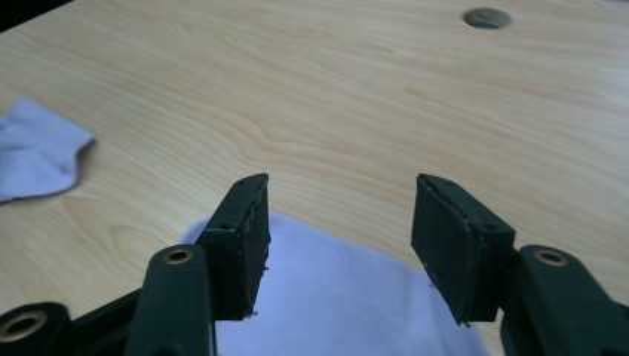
Which one is closer to the lens, the point at (473, 187) or the point at (577, 313), in this image?
=> the point at (577, 313)
At what distance from the camera does the point at (260, 166) appear (cm)? A rough figure will do. Don't use digits.
=> twenty-four centimetres
Work out how far the point at (519, 141) is from the camera's viewpoint. Give it in cm. A rough figure will do. Don't use digits.
=> twenty-three centimetres
